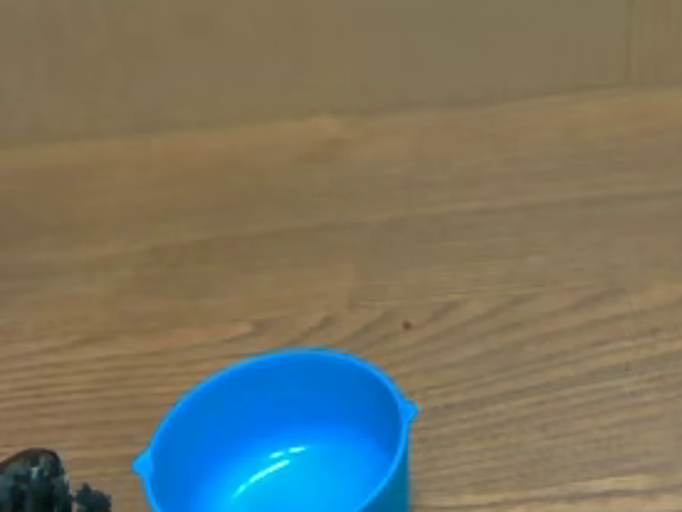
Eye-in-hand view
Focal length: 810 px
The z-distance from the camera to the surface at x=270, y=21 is twenty-three inches.
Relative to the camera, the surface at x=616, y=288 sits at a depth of fifteen inches.
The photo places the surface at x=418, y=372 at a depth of fourteen inches.
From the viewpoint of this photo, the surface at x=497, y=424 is thirteen inches away.
